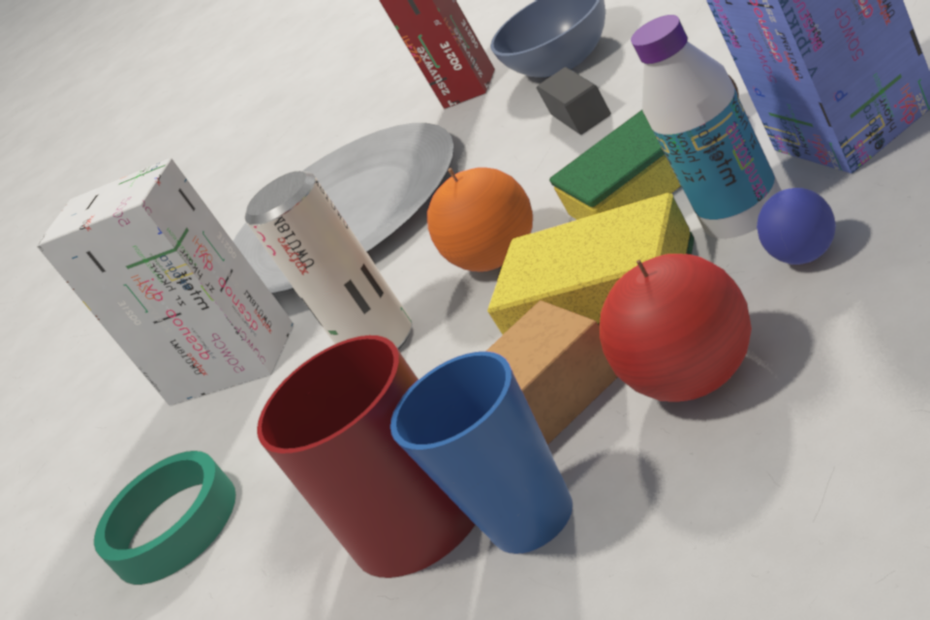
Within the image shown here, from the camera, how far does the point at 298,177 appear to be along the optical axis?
33.87 inches

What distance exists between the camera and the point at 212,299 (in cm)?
93.3

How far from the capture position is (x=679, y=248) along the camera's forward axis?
801 mm

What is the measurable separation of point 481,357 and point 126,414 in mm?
454

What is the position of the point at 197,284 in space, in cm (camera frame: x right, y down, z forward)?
(-18.5, -1.8, 92.7)

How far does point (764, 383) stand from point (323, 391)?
0.792 ft

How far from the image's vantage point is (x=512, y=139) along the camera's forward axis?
1.071 metres

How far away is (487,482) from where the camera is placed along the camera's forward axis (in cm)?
65.2

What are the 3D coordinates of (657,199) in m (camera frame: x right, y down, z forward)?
(0.117, -0.067, 0.816)

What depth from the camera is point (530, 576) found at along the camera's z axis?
2.202ft

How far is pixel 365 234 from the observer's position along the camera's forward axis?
3.484 ft

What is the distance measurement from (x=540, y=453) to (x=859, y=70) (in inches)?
12.08

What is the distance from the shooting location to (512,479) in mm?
655

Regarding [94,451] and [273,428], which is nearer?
[273,428]

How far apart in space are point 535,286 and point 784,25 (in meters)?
0.207

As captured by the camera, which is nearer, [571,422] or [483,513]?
[483,513]

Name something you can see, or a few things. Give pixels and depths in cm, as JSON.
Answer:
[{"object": "ball", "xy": [795, 226], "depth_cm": 72.9}, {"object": "cup", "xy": [489, 453], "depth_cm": 64.2}]

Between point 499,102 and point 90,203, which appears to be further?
point 499,102
